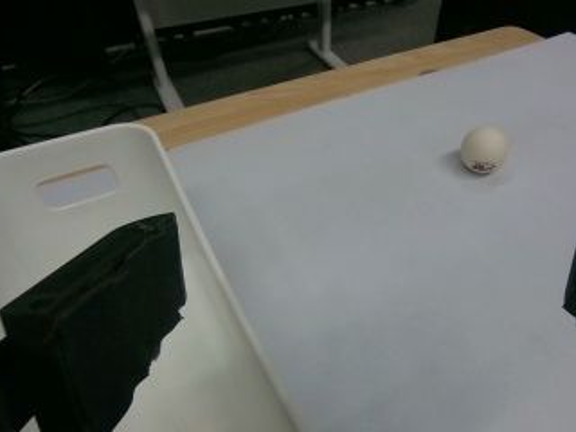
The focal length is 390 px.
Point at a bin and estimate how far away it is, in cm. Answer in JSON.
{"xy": [92, 186], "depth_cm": 32.2}
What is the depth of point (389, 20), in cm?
225.0
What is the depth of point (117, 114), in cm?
152.6
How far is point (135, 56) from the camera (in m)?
1.831
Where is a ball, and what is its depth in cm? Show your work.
Pixel: (483, 148)
Edges: (475, 174), (491, 126)
Span in the image = √((491 - 475)² + (174 - 126)²) = 51 px
Actual span ≈ 4.2 cm
Distance = focal length · actual span / span in the image = 390 · 4.2 / 51 = 32.1 cm
